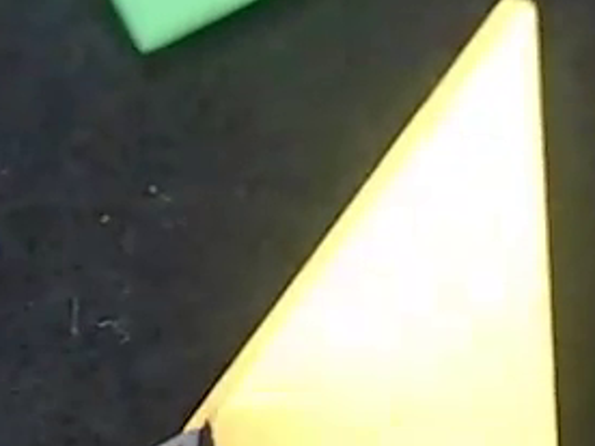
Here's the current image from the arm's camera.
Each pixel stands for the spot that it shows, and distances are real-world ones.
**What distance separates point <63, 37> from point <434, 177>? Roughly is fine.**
46 millimetres

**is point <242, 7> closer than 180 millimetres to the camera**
yes

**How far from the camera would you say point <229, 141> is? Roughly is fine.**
120 millimetres

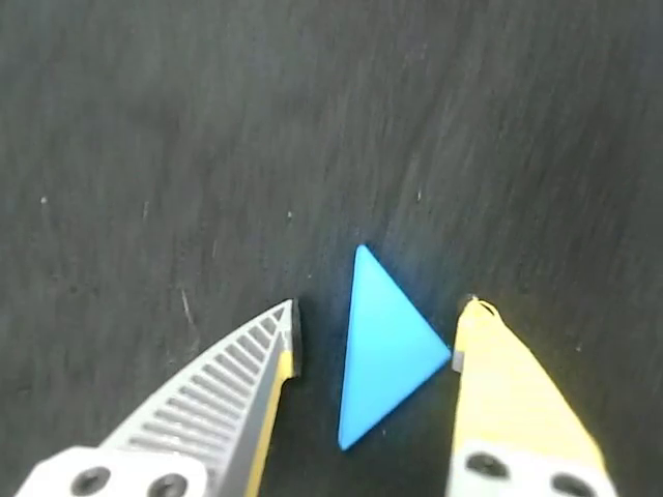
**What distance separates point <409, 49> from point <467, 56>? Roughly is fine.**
14 millimetres

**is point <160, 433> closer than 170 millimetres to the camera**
yes

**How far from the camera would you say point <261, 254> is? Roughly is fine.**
113 millimetres

